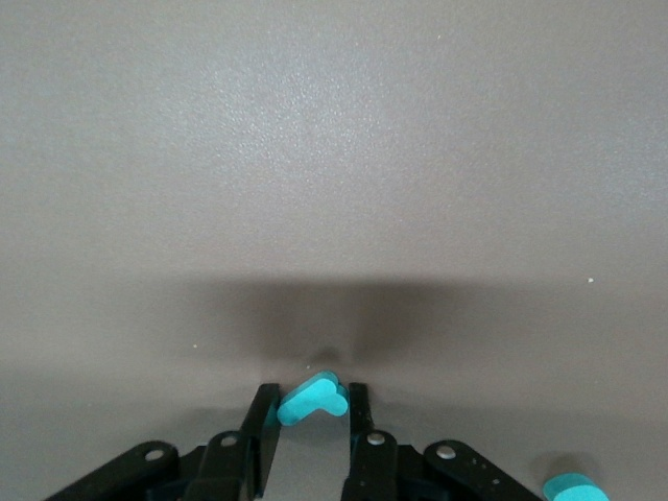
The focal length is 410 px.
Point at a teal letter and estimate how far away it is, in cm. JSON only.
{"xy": [311, 398], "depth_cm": 14.4}
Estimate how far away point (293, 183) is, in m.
0.147
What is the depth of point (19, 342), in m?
0.151
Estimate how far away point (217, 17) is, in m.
0.141
